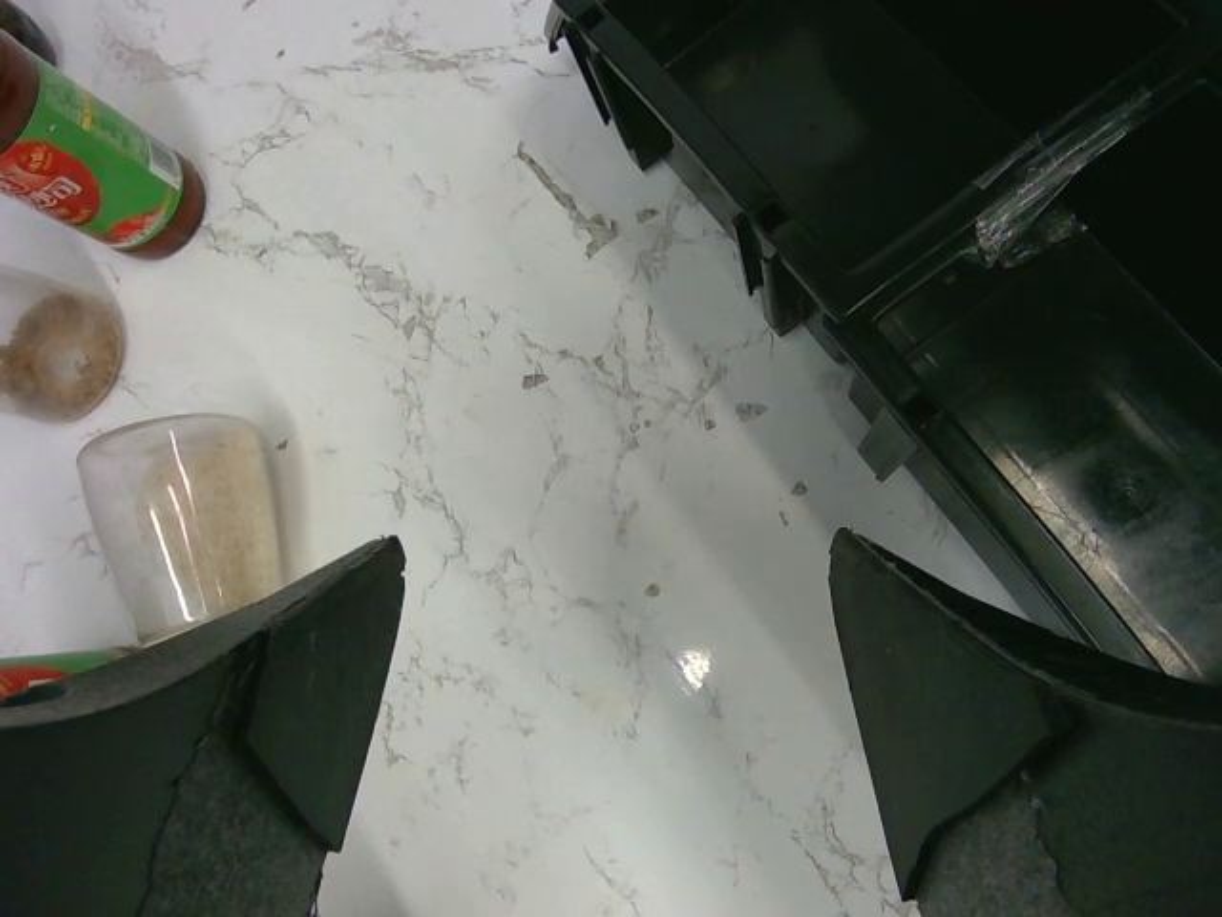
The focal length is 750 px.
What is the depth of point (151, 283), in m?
0.346
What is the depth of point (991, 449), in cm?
25.4
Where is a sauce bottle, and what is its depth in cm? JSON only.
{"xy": [79, 161], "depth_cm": 28.6}
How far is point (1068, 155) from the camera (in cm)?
18.4
